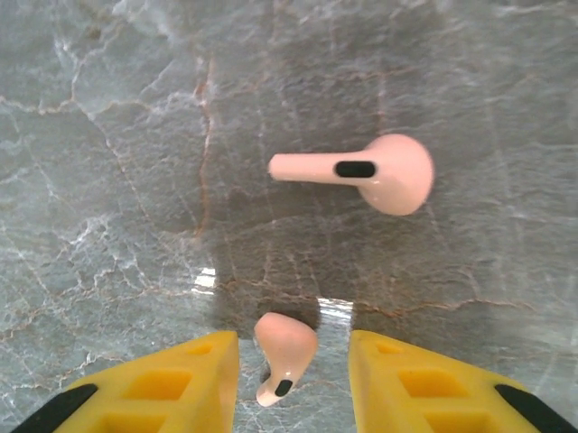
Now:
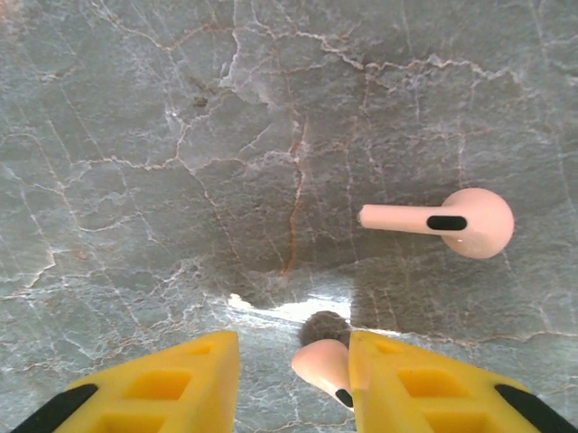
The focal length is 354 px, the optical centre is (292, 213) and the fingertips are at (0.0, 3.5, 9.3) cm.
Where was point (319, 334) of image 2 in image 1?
[239, 302]
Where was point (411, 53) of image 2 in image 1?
out of view
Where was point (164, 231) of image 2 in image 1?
[66, 186]
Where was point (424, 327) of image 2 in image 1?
[349, 295]
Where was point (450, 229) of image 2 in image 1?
[360, 176]
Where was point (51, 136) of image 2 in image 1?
out of view
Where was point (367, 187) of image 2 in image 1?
[280, 135]
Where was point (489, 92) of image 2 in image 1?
[410, 23]
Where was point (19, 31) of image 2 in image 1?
out of view
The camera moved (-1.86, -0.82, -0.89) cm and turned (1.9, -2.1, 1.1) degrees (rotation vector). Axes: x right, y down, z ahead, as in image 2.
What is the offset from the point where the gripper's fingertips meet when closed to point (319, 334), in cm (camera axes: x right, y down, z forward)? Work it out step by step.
Same point in image 1: (239, 302)
Lens distortion: small
Corrected for the turn = (239, 302) rotated by (-1.9, 2.1, -1.1) degrees = (254, 315)
Shift in x = 254 - 319 = -65 px
Pixels from centre = 254 - 292 = -38 px
Depth = (focal length * move right - pixels from centre * move ahead) / shift = (354 * (-1.86) - (-38) * (-0.89)) / (-65) = (-658.44 - 33.82) / (-65) = -692.26 / (-65) = 10.7 cm
Right of the camera = (x - centre x) * depth / focal length = (319 - 292) * 10.7 / 354 = 0.8 cm
Down from the camera = (y - centre y) * depth / focal length = (334 - 213) * 10.7 / 354 = 3.7 cm
Offset = (right, down, depth) - fingertips = (0.8, 3.7, 10.7) - (0.0, 3.5, 9.3) = (0.8, 0.2, 1.4) cm
Between the fingers? maybe
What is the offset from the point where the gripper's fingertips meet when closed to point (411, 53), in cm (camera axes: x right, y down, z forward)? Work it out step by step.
Same point in image 1: out of view, so can't triangulate
Estimated depth ≈ 7.7 cm
Right of the camera = (x - centre x) * depth / focal length = (411 - 292) * 7.7 / 354 = 2.6 cm
Down from the camera = (y - centre y) * depth / focal length = (53 - 213) * 7.7 / 354 = -3.5 cm
Offset = (right, down, depth) - fingertips = (2.6, -3.5, 7.7) - (0.0, 3.5, 9.3) = (2.6, -7.0, -1.6) cm
Between the fingers? no
